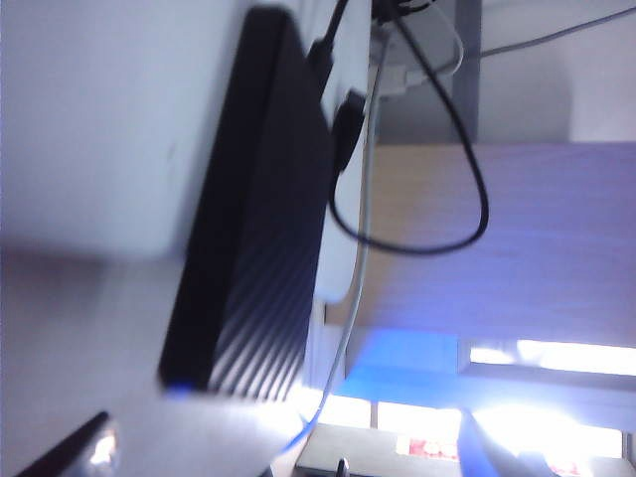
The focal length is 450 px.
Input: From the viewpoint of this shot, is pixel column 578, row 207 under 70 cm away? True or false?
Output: True.
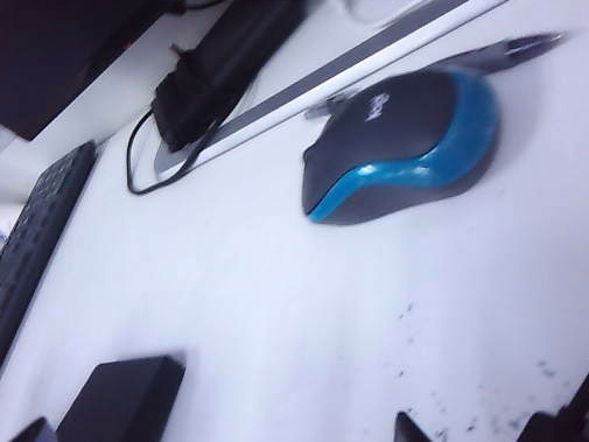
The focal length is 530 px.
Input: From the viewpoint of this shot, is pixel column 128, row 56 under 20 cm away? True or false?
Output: False.
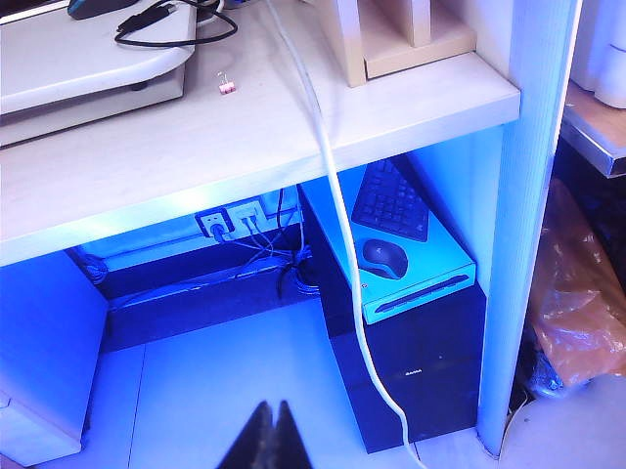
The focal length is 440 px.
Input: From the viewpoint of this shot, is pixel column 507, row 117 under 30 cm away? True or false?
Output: False.
